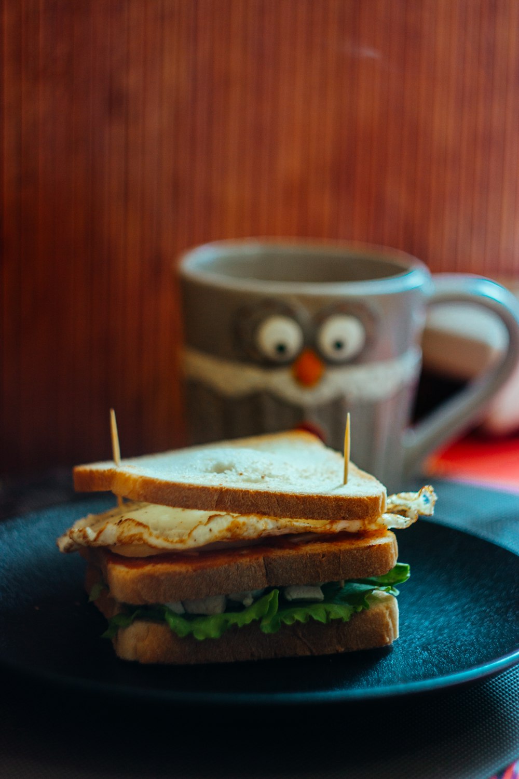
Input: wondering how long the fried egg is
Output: 0.139 metres
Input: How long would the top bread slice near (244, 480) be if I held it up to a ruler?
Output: 0.119 metres
